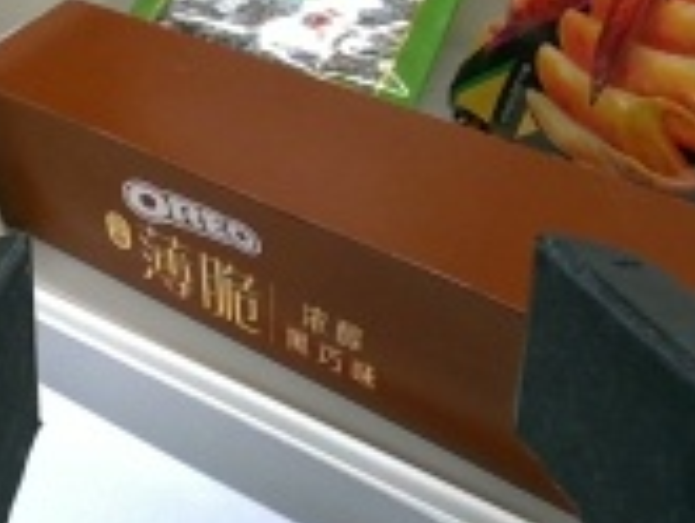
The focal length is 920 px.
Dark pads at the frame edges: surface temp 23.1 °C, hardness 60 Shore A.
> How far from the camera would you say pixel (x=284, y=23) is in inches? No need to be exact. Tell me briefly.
About 11 in from the camera.
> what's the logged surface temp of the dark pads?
The dark pads are logged at 23.1 °C.
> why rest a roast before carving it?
So it keeps more juice
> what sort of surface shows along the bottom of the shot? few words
Smooth white surface with a raised edge
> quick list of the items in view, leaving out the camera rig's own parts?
A brown Oreo box, a green-edged item with a black-and-white pattern, and part of a colourful item with orange-yellow shapes on it.
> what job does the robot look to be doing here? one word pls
Grasping
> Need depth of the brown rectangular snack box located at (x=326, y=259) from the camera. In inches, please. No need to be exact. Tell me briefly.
Roughly 8 in from the viewpoint.
